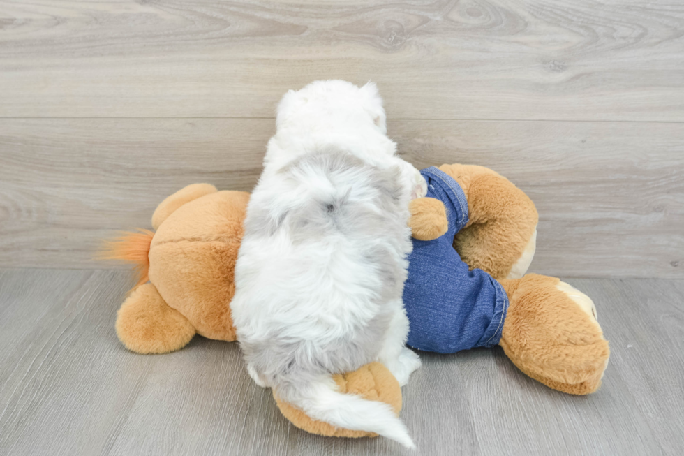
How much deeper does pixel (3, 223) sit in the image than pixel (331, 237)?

26cm

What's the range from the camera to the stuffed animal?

50cm

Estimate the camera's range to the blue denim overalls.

51cm

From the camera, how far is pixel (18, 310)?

63cm

